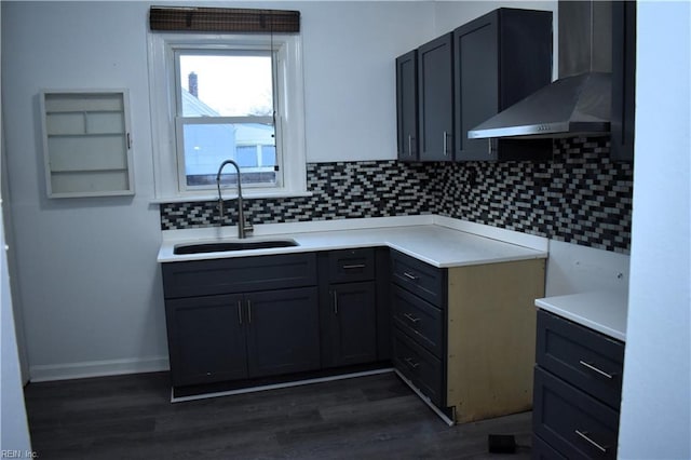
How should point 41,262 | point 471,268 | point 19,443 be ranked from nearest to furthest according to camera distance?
point 19,443
point 471,268
point 41,262

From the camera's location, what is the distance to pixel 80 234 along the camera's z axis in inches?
143

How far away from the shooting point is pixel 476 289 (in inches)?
114

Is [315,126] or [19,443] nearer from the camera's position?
[19,443]

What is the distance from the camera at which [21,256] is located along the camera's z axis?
3570mm

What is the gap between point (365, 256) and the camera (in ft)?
11.4

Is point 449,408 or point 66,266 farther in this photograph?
point 66,266

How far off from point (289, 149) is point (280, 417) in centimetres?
177

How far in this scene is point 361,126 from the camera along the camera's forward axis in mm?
4008

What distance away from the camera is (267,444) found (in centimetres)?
279

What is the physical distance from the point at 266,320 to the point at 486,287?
1.29 metres

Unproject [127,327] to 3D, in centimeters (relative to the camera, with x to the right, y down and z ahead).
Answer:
(-142, 64, 376)

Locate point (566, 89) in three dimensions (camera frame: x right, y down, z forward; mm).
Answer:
(899, -573, 2344)

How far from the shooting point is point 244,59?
3.84 meters

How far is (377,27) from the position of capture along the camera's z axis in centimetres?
397

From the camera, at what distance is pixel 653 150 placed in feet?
2.77

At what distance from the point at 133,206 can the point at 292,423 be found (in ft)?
5.64

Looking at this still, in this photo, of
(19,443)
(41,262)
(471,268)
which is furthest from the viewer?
(41,262)

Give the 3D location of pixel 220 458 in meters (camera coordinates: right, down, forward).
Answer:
(-0.58, 1.06, 2.67)

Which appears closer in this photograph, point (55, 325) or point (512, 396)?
point (512, 396)

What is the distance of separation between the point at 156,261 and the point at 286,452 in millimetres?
1647

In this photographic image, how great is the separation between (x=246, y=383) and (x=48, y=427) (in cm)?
106

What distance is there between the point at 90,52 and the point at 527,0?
256 centimetres
